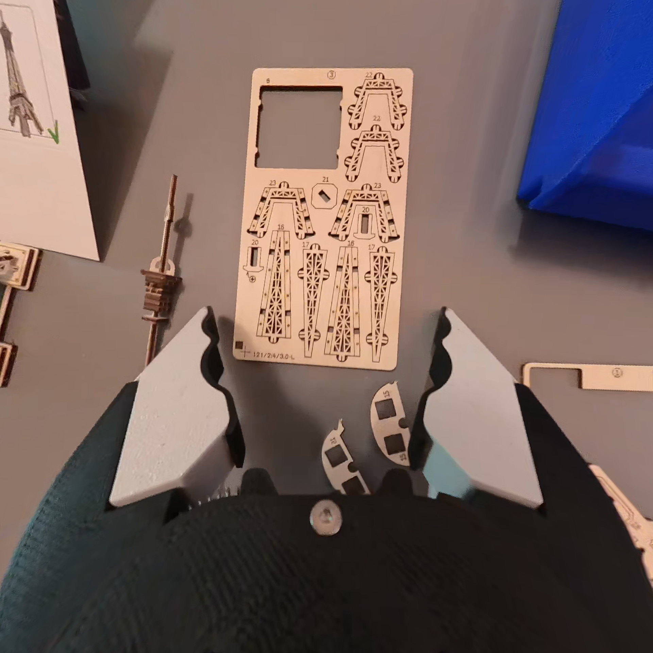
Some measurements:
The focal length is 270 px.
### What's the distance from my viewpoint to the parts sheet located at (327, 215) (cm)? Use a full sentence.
The image puts the parts sheet located at (327, 215) at a depth of 15.3 centimeters.

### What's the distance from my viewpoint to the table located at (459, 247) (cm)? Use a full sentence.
The image puts the table located at (459, 247) at a depth of 14.9 centimeters.

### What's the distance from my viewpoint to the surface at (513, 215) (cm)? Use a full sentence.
The image puts the surface at (513, 215) at a depth of 14.7 centimeters.

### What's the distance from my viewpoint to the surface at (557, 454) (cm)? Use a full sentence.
The image puts the surface at (557, 454) at a depth of 6.4 centimeters.

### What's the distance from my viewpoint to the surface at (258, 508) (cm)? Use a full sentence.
The image puts the surface at (258, 508) at a depth of 5.1 centimeters.

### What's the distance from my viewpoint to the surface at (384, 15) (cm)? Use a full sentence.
The image puts the surface at (384, 15) at a depth of 15.5 centimeters.

